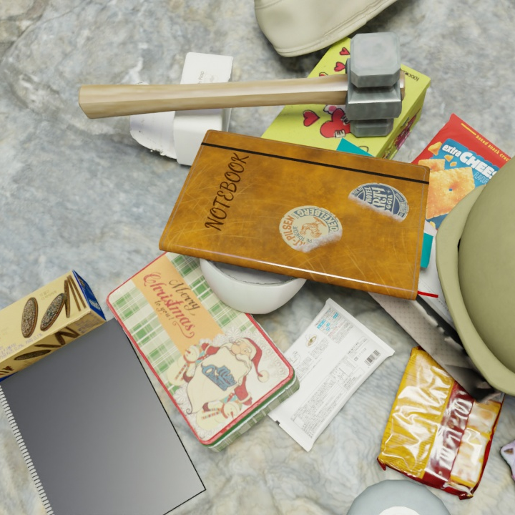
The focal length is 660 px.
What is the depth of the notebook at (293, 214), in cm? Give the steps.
Opposite edges: (180, 190), (423, 236)
Physical size ≈ 23.9 cm
Apparent size = √((423 - 180)² + (236 - 190)²) = 247 px
Depth = focal length · physical size / apparent size = 660 · 23.9 / 247 = 63.9 cm
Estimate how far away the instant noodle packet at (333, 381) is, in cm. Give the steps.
Opposite edges: (364, 325), (278, 425)
Physical size ≈ 13.5 cm
Apparent size = √((364 - 278)² + (425 - 325)²) = 132 px
Depth = focal length · physical size / apparent size = 660 · 13.5 / 132 = 67.5 cm
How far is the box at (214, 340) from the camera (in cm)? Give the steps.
Opposite edges: (143, 268), (258, 421)
Physical size ≈ 19.5 cm
Apparent size = √((258 - 143)² + (421 - 268)²) = 191 px
Depth = focal length · physical size / apparent size = 660 · 19.5 / 191 = 67.4 cm
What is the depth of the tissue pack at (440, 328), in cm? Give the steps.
Opposite edges: (425, 223), (494, 400)
Physical size ≈ 18.5 cm
Apparent size = √((494 - 425)² + (400 - 223)²) = 190 px
Depth = focal length · physical size / apparent size = 660 · 18.5 / 190 = 64.3 cm
